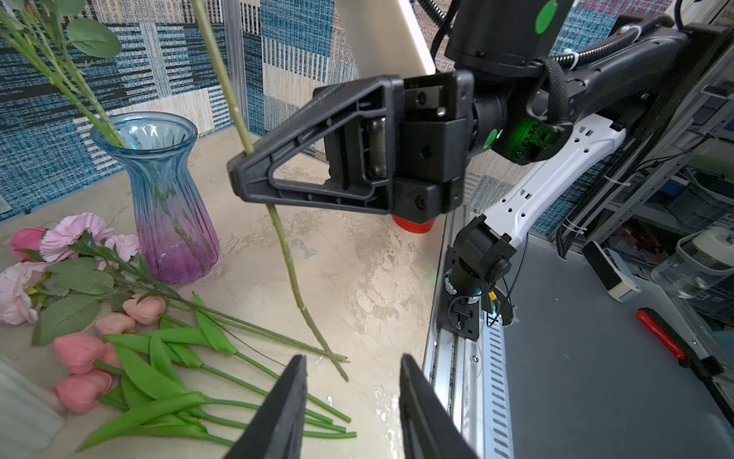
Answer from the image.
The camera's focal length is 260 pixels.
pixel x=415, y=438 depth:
0.080 m
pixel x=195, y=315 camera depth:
0.348 m
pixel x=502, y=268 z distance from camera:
0.407 m
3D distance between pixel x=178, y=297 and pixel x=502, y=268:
0.481 m
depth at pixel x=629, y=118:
0.362 m
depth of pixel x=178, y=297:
0.354 m
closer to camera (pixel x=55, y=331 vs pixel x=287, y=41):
Pixel x=55, y=331
